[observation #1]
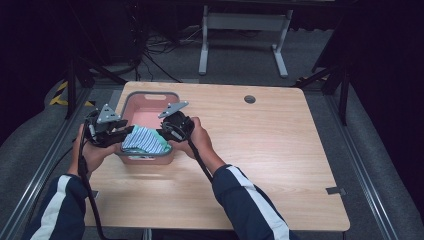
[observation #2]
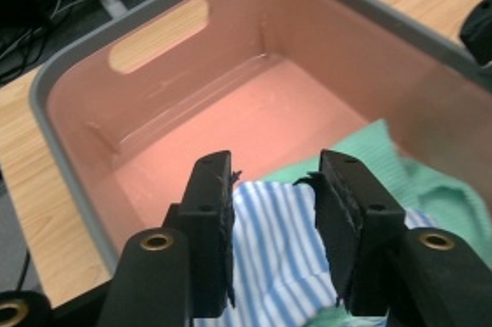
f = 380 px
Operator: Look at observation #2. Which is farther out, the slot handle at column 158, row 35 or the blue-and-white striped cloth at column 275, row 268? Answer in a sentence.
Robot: The more distant is the slot handle.
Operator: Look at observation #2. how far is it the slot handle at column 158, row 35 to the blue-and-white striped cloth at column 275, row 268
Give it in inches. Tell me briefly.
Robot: Somewhere around 7.3 inches.
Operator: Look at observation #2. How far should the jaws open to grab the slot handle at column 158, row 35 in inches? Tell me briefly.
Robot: Roughly 0.8 inches.
